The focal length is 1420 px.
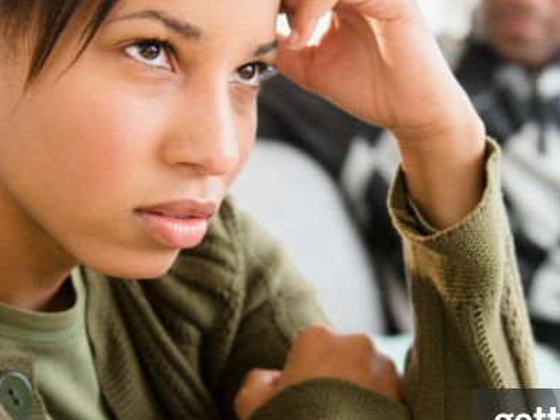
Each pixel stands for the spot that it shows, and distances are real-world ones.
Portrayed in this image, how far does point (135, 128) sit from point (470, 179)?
12.2 inches

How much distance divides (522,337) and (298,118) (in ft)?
3.54

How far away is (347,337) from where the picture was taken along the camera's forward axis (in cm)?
121

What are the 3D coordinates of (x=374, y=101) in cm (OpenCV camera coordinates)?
(8, -9, 118)

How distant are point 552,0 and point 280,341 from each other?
4.25 feet

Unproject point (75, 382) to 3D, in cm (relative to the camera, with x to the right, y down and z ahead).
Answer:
(-17, 14, 119)

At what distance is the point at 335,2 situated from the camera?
43.3 inches

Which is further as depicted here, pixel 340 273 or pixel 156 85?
pixel 340 273

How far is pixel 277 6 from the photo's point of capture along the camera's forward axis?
105 centimetres

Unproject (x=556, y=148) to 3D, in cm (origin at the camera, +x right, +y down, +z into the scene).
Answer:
(46, -10, 234)

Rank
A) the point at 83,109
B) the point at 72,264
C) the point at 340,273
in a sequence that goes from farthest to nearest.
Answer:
1. the point at 340,273
2. the point at 72,264
3. the point at 83,109

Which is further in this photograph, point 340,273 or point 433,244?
point 340,273

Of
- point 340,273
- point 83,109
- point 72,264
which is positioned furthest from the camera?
point 340,273

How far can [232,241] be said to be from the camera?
1.29 metres

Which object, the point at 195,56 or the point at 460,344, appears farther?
the point at 460,344

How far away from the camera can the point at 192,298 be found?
4.16 ft

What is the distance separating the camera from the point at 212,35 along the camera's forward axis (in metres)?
0.99

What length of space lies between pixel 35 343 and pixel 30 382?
0.04m

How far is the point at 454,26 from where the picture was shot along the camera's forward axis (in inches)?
149

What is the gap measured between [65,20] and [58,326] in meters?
0.30

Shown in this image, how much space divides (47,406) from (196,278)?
7.3 inches

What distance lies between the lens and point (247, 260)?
1.31m

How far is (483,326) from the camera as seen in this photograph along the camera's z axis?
3.78 ft
